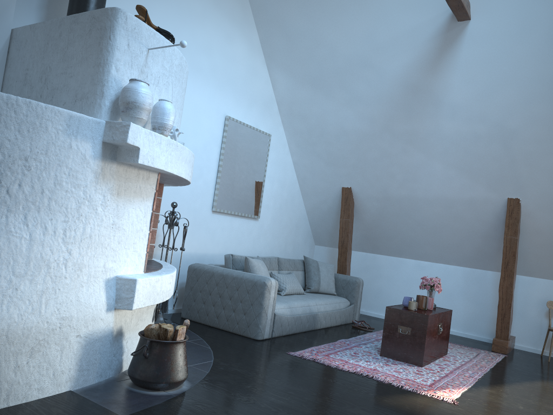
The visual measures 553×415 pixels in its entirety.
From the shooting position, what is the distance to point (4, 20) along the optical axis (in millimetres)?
3523

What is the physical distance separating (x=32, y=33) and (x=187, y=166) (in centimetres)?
143

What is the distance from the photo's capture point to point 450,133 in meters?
5.71

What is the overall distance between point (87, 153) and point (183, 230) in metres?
2.25

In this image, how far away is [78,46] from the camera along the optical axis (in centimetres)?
308

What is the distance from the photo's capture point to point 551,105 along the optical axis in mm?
4963

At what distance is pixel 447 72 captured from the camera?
532 cm

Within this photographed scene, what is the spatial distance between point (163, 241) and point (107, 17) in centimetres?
256

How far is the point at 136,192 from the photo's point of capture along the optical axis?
3188 mm

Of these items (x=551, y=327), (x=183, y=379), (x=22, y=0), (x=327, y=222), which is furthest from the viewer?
(x=327, y=222)

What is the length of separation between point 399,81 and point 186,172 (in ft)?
10.6

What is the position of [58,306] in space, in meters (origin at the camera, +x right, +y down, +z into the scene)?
(-1.21, 0.55, 2.66)

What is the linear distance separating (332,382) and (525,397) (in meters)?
1.68

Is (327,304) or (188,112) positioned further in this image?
(327,304)

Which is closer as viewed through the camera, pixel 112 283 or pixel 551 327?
pixel 112 283

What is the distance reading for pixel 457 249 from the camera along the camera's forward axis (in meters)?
6.60

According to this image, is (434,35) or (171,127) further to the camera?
(434,35)

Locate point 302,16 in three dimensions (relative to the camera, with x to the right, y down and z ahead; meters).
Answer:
(0.31, -2.33, 5.84)

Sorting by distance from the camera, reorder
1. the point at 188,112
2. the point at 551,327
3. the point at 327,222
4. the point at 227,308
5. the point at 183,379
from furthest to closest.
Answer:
the point at 327,222, the point at 551,327, the point at 188,112, the point at 227,308, the point at 183,379

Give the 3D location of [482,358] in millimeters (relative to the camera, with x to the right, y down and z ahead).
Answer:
(2266, 1660, 5267)

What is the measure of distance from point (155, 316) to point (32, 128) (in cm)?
174

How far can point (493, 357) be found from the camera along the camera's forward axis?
5386mm

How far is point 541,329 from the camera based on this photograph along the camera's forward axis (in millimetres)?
6110
